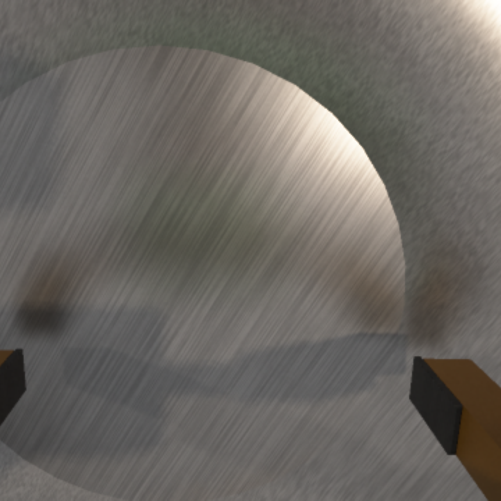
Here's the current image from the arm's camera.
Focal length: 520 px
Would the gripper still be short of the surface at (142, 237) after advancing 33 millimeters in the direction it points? nope
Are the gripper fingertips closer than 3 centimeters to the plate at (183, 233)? nope
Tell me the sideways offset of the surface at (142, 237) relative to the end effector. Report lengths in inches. 0.8 inches left
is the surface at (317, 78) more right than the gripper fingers yep
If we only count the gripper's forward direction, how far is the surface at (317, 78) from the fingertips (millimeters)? about 16 millimeters
